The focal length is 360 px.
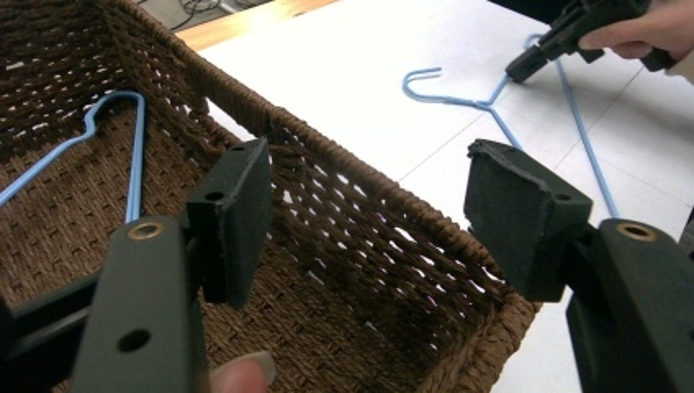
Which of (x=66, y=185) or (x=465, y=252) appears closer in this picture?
(x=465, y=252)

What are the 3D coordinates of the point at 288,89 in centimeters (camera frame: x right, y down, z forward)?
(-6.1, -11.4, 38.1)

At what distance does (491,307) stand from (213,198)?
11.8 centimetres

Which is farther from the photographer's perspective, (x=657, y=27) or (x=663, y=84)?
(x=663, y=84)

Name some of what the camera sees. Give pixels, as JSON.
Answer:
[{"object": "table hanger", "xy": [459, 99]}]

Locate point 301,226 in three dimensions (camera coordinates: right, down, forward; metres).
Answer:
(-0.027, 0.020, 0.224)

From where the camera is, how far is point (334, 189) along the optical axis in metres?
0.19

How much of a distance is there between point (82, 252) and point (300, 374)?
174 millimetres

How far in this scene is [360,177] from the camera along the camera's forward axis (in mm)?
167

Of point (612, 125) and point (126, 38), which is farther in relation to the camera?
point (612, 125)

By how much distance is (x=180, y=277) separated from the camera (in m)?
0.06

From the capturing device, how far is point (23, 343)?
6.1 cm

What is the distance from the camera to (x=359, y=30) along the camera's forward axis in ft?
1.58

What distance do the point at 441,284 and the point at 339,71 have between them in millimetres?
313

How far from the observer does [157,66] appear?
0.874 feet

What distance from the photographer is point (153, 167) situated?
0.980 feet

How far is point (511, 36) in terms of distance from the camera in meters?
0.51

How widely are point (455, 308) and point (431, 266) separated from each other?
24mm
